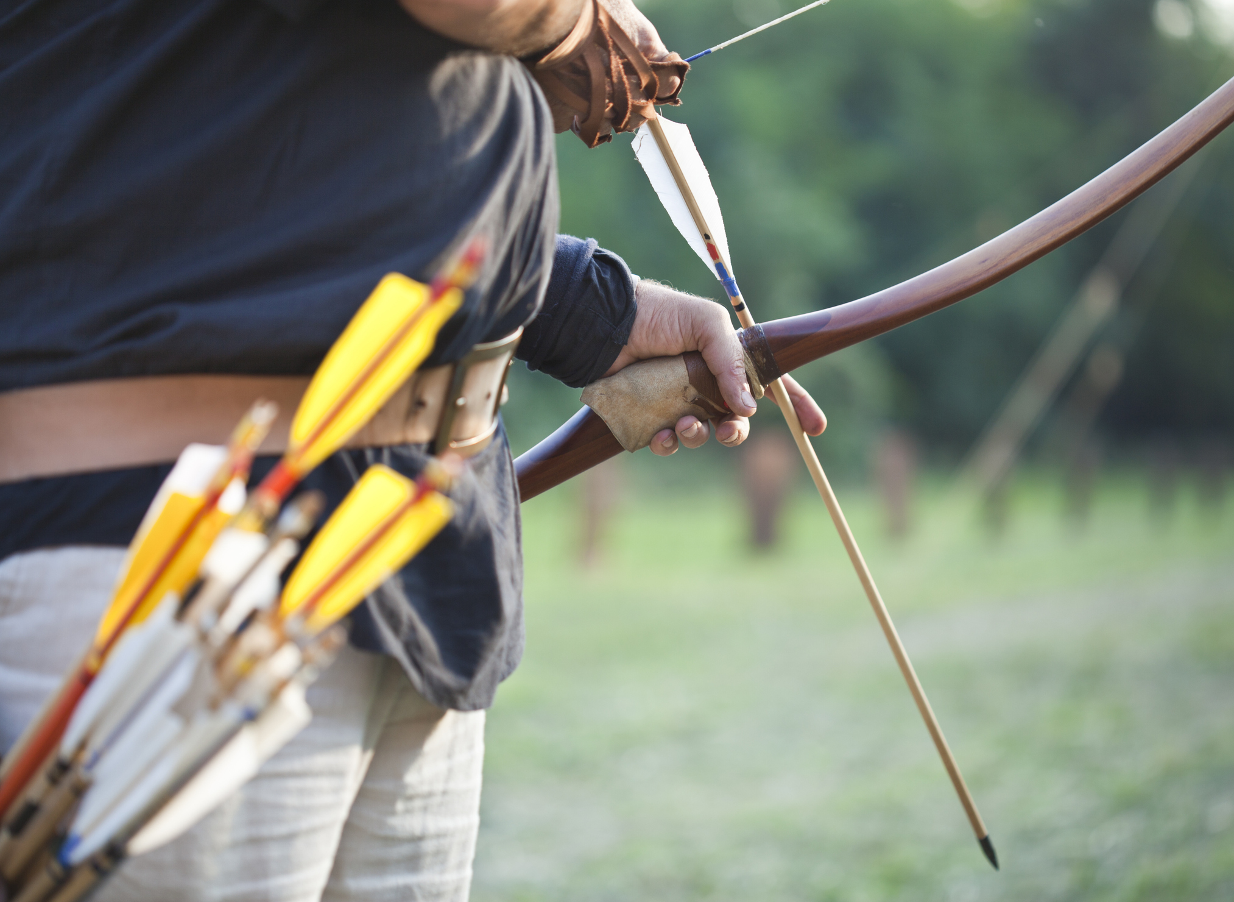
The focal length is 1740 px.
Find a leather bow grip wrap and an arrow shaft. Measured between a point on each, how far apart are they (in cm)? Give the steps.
Leather bow grip wrap: at (658, 396), depth ≈ 109.3 cm
Arrow shaft: at (826, 493), depth ≈ 117.7 cm
Offset in the image plane ≈ 13.2 cm
Depth offset = 117.7 − 109.3 = 8.4 cm
Total distance = √(offset in the image plane² + depth offset²) = √(13.2² + 8.4²) = 15.6 cm
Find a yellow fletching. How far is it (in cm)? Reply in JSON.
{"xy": [360, 357], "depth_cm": 73.6}
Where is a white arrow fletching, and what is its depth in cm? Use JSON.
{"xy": [226, 769], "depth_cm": 70.7}
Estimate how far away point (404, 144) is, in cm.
83.4
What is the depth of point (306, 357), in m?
0.818
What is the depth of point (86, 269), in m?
0.816
